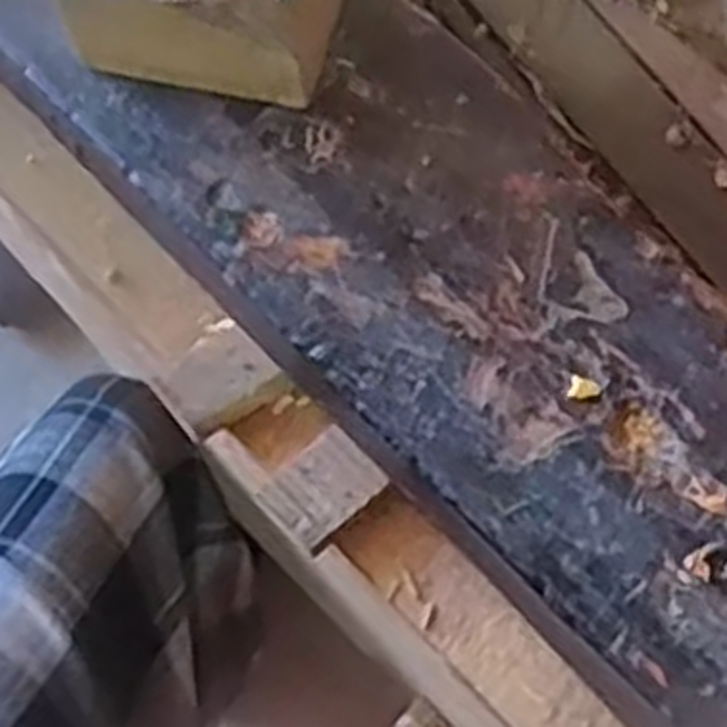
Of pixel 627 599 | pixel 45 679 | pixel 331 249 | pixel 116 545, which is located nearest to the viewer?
pixel 627 599

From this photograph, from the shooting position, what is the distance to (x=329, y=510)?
1.654 feet

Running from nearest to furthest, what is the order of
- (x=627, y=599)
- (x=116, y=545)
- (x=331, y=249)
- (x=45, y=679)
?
(x=627, y=599) < (x=331, y=249) < (x=45, y=679) < (x=116, y=545)

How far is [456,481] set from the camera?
0.451m

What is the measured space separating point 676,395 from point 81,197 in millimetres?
279

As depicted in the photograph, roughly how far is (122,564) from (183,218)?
7.69 inches

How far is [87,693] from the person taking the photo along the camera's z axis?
559 mm

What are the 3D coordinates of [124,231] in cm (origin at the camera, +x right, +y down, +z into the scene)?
(-10.7, -5.9, 56.2)

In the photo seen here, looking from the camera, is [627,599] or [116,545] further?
[116,545]

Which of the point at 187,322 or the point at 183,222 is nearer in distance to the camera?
the point at 183,222

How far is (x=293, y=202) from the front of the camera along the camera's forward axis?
49.1 centimetres

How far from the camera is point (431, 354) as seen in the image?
468 millimetres

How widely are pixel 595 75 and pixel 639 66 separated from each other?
0.035m

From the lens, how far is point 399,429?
0.460 metres

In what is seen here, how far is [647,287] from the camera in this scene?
1.556 feet

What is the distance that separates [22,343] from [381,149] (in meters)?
0.793

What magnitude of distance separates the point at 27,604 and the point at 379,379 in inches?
8.10

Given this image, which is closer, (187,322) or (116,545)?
(187,322)

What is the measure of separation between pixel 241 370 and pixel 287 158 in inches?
3.61

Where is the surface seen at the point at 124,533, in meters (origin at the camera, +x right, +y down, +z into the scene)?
(-0.114, 0.080, 0.613)

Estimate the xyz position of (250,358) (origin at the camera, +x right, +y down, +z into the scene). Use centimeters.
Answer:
(-4.7, -0.2, 52.9)

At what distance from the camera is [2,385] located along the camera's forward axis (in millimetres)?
1204

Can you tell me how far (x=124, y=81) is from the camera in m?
0.510
